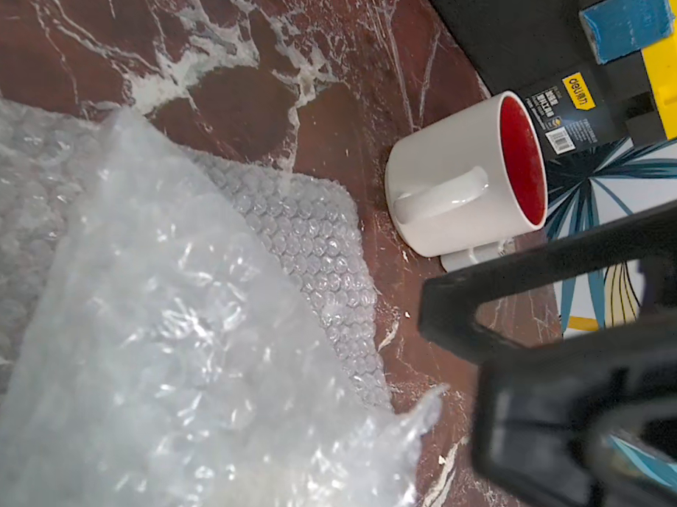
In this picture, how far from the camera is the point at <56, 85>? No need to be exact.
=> ~18 cm
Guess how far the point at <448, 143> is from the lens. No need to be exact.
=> ~33 cm
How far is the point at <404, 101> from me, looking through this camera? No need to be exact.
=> ~41 cm
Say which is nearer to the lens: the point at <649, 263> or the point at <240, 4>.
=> the point at <649, 263>
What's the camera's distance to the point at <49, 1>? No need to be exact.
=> ~18 cm
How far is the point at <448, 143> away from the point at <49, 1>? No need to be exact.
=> ~23 cm
